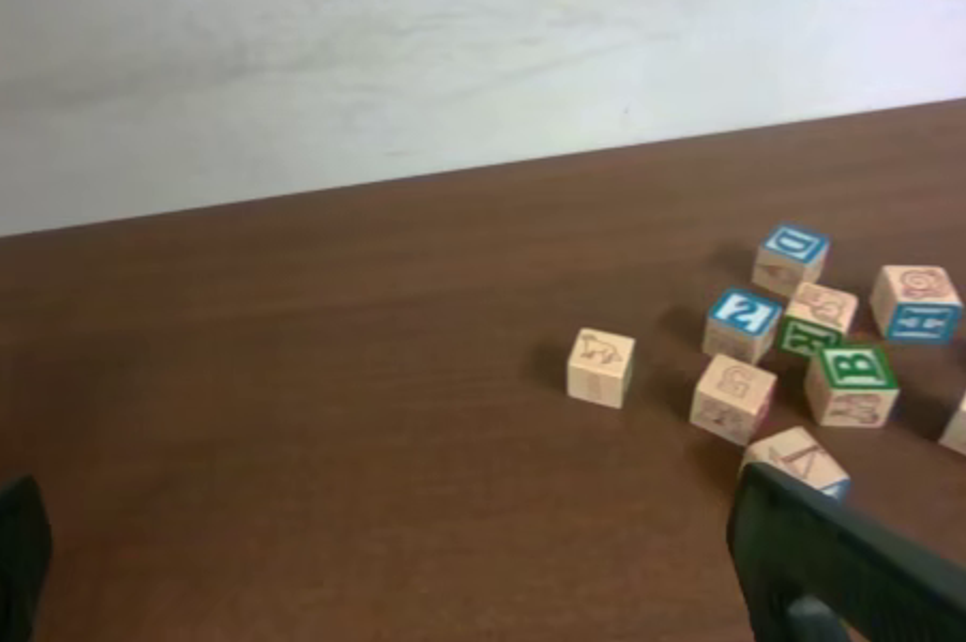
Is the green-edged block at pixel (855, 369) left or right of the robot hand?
Right.

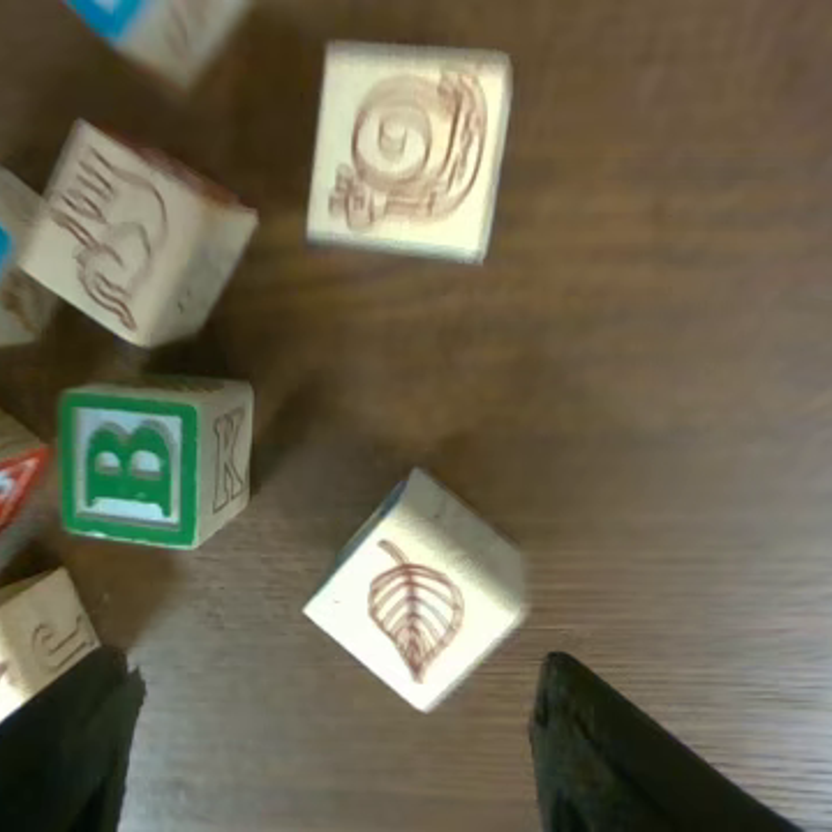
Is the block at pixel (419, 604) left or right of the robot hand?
Right.

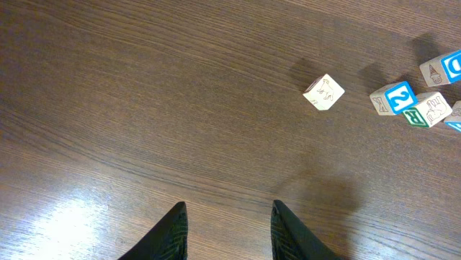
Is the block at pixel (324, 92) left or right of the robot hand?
Right.

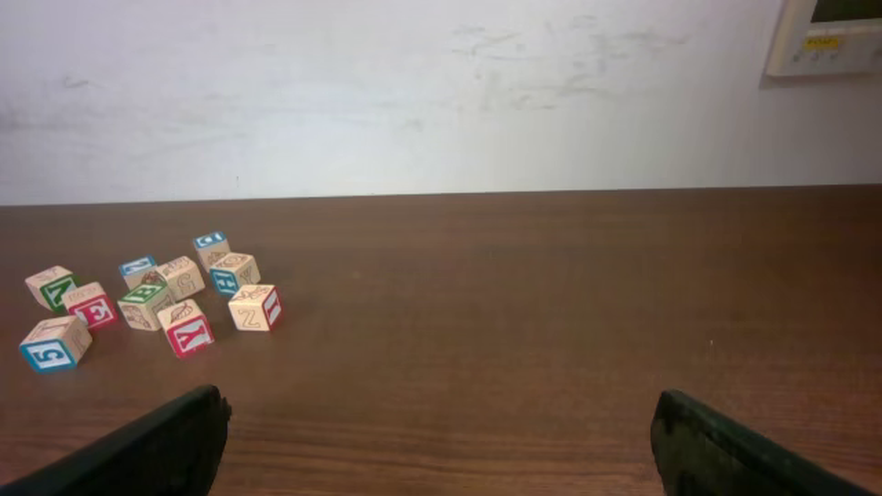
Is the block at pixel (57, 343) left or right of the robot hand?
Left.

